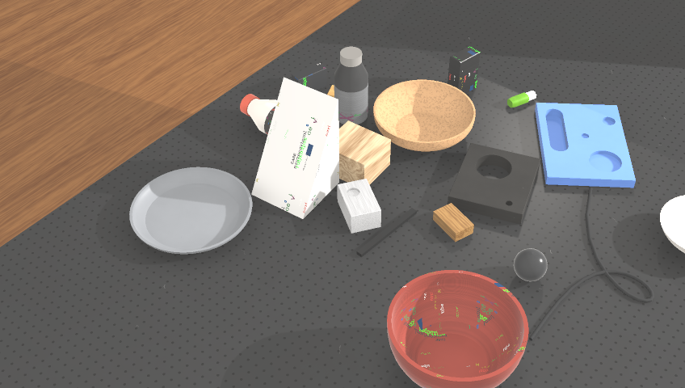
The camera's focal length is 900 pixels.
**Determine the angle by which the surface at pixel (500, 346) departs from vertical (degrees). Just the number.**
36

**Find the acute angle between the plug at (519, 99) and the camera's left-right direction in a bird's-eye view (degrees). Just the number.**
29

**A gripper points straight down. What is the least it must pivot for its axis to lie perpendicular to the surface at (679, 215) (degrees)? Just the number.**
44

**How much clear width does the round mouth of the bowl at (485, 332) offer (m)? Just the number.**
0.14

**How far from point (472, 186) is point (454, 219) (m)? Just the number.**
0.06

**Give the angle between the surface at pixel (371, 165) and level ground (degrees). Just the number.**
90

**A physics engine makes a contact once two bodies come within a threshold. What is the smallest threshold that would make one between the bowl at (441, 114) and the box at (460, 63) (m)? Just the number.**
0.02

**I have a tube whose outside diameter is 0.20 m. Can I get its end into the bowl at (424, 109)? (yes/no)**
No.

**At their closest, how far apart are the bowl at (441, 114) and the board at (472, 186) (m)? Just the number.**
0.01

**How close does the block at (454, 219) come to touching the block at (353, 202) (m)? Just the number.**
0.07

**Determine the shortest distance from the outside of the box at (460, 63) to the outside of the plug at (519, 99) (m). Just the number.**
0.06

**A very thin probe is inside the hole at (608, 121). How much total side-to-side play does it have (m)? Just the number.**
0.02

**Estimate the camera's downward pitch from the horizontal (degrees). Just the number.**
43

